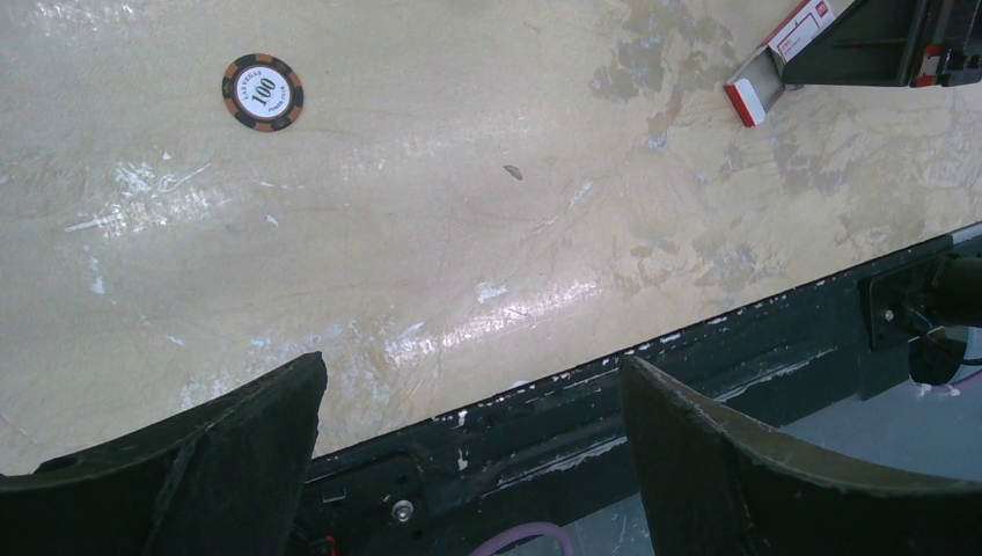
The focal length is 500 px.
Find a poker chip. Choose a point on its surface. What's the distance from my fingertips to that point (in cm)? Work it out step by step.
Where the fingertips would meet: pixel (471, 364), depth ≈ 14.8 cm
Poker chip: pixel (261, 81), depth ≈ 26.3 cm
Forward = object depth − fingertip depth = 26.3 − 14.8 = 11.5 cm
Right of the fingertips ≈ -11.9 cm
Down from the fingertips ≈ -13.1 cm
Total distance = √(forward² + right² + down²) = √(11.5² + (-11.9)² + (-13.1)²) = 21.1 cm
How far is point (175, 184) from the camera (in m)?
0.257
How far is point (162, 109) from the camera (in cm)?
25.1
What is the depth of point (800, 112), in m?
0.395
